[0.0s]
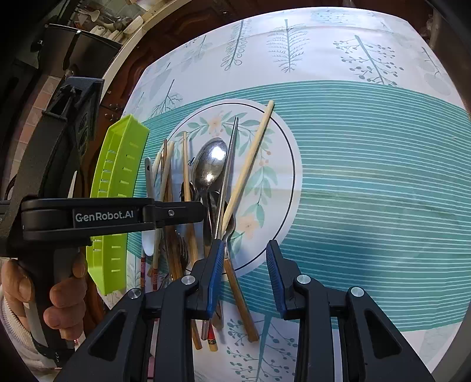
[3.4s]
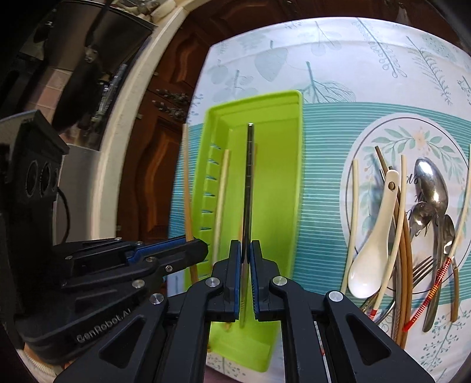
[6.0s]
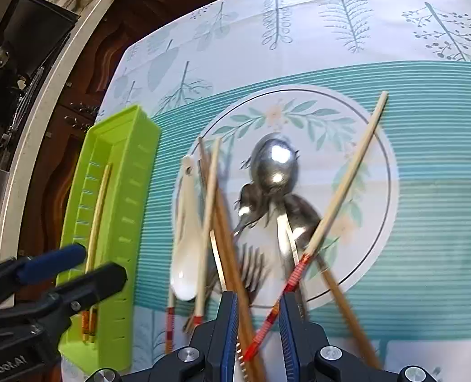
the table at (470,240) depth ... 0.135 m.
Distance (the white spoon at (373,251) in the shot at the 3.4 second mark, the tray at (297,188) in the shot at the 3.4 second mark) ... 0.101 m.
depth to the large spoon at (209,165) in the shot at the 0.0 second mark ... 0.179 m.
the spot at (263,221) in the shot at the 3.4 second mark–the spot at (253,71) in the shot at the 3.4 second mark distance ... 0.233 m.
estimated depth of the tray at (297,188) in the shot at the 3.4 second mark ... 0.139 m.
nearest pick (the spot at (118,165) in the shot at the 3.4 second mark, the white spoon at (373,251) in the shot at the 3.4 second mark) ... The white spoon at (373,251) in the shot at the 3.4 second mark.
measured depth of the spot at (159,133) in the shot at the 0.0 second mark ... 0.244 m.
